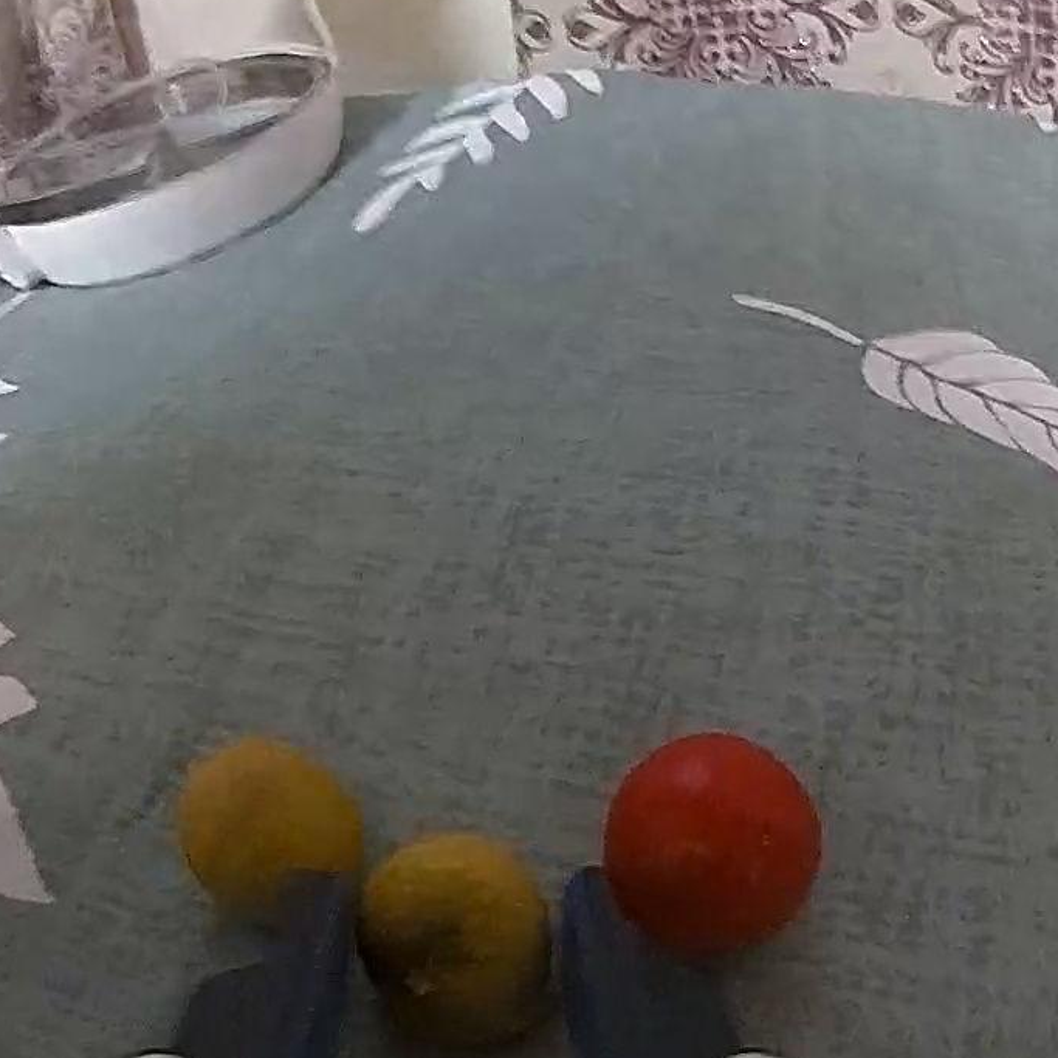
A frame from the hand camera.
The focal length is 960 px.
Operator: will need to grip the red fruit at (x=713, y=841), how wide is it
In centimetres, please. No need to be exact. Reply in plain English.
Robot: For the red fruit at (x=713, y=841), the width is 3 cm.
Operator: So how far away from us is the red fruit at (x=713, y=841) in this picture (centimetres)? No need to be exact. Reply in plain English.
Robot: The scene depth at the red fruit at (x=713, y=841) is 11 cm.
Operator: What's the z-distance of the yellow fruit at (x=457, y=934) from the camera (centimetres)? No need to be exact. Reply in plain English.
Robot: Looking through the camera, the yellow fruit at (x=457, y=934) is about 11 cm away.
